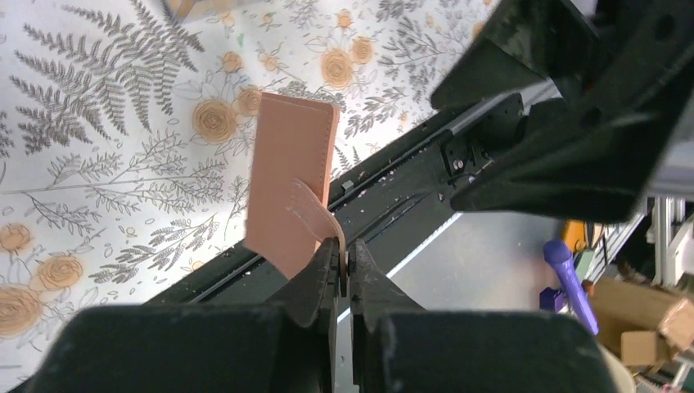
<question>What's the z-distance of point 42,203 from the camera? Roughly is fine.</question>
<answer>0.26 metres</answer>
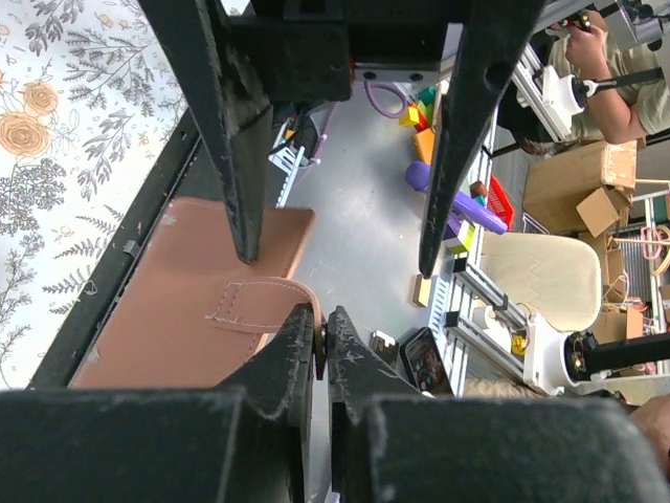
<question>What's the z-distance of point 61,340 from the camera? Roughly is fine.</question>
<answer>0.38 metres</answer>
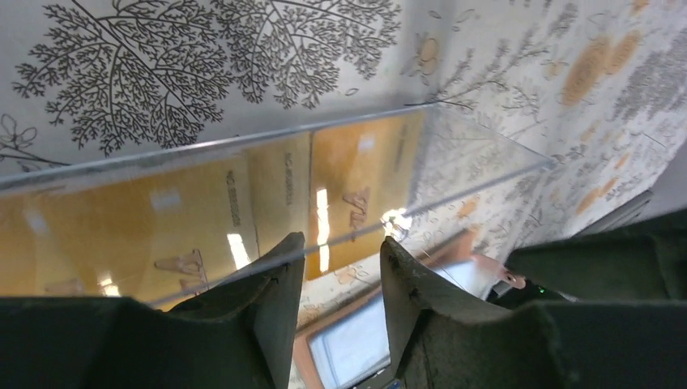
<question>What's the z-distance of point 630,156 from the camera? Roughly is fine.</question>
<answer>0.39 metres</answer>
